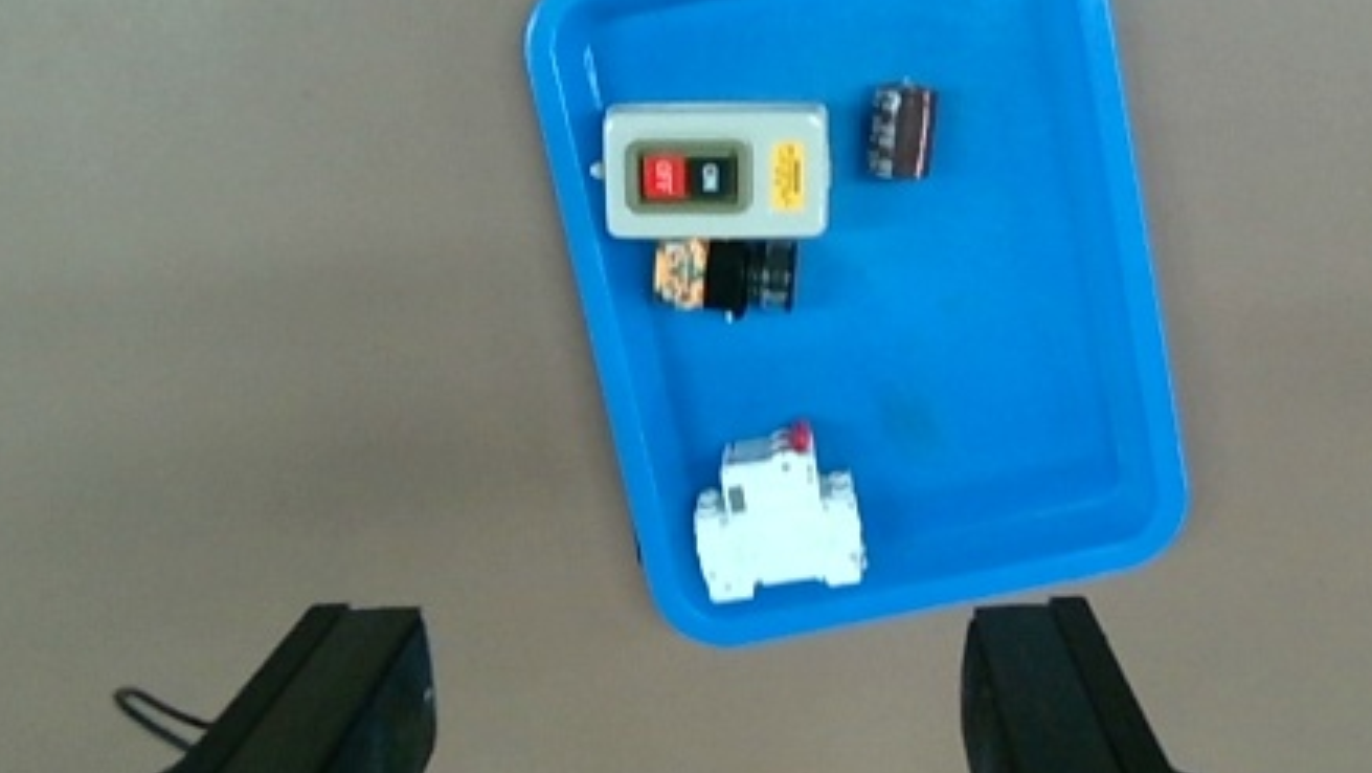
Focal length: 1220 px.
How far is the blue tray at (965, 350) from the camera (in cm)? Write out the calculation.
Real size ≈ 26.0 cm
Opposite edges: (589, 321), (1140, 211)
Size in the image = sqrt((1140 - 589)^2 + (321 - 211)^2) = 562 px
Depth = focal length * real size / size in the image = 1220 * 26.0 / 562 = 56.4 cm
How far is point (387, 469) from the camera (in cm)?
61.2
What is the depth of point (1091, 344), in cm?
59.8
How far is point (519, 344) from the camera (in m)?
0.602
